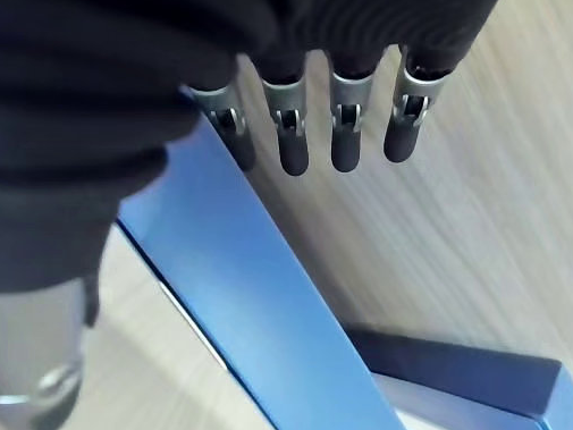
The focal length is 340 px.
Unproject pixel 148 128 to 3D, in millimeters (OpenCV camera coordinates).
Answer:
(-25, -15, 65)

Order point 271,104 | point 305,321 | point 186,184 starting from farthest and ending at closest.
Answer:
point 305,321
point 186,184
point 271,104

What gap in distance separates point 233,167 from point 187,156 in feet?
0.067

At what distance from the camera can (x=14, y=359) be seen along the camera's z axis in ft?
0.320

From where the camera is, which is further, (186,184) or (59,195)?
(186,184)

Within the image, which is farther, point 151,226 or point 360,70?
point 151,226

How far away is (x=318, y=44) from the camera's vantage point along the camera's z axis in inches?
2.58

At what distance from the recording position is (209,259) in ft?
0.530

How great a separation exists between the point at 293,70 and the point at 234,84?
35 millimetres

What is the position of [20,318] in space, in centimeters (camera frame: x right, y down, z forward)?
(-6.9, 2.7, 9.1)

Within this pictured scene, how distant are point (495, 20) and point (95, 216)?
128 millimetres

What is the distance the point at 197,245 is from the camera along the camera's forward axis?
159 millimetres

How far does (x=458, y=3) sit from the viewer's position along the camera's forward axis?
0.062m

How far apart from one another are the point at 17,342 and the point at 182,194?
0.256 feet

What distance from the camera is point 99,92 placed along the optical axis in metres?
0.056

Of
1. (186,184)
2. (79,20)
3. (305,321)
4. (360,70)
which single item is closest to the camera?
(79,20)

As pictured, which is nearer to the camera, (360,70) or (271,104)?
(360,70)

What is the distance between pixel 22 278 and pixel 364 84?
0.113m

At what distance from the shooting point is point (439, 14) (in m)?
0.063

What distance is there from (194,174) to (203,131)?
20mm

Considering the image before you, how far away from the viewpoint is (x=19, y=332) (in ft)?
0.309

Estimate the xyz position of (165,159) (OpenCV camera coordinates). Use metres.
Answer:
(-0.026, -0.012, 0.077)

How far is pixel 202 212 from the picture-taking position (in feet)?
0.519
